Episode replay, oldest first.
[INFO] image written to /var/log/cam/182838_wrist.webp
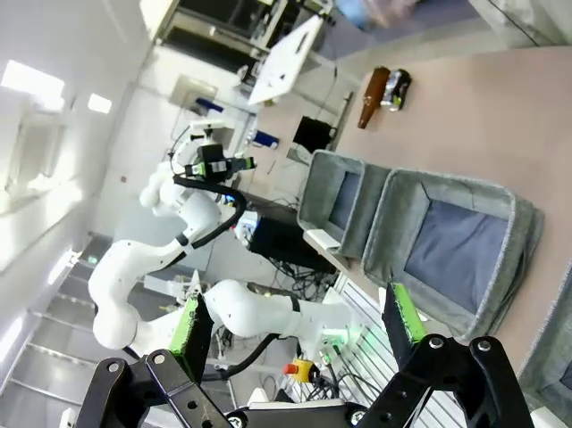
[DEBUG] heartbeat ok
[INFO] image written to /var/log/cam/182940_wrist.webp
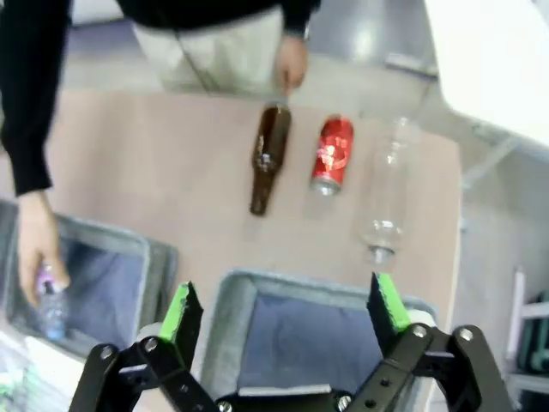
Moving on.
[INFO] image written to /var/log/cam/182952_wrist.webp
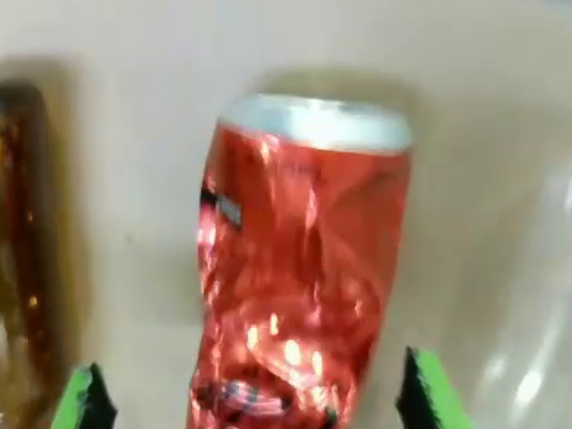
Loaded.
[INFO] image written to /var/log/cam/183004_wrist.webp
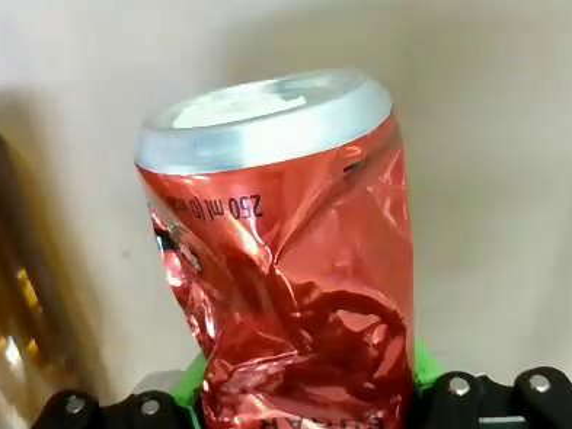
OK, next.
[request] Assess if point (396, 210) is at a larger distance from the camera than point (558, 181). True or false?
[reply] false
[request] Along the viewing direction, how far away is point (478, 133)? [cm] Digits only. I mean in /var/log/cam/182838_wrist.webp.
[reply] 58
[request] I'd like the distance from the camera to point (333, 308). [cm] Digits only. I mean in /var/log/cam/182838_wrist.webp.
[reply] 84
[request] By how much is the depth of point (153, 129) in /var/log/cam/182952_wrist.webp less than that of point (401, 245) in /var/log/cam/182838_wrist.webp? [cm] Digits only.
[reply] 45
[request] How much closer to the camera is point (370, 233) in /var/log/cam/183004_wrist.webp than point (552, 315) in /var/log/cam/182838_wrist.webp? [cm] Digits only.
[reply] 18
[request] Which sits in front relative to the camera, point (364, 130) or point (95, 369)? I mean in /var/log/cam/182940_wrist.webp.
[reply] point (95, 369)
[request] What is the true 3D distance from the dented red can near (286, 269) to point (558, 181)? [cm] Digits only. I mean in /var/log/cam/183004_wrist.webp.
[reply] 10
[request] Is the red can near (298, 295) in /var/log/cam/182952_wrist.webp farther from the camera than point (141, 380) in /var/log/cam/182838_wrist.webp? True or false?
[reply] true
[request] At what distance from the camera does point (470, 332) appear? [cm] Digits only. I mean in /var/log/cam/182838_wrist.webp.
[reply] 38
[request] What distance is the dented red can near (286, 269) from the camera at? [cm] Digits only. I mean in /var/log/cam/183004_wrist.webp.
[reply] 10
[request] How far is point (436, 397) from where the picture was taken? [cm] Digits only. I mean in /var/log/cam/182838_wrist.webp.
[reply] 50
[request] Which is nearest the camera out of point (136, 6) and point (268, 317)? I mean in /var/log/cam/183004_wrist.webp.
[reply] point (268, 317)
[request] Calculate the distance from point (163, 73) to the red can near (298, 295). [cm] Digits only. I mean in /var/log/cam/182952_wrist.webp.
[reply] 8
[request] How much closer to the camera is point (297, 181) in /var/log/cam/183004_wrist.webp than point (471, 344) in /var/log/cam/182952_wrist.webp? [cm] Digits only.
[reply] 7
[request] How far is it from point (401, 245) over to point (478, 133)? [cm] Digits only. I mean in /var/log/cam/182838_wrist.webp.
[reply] 30
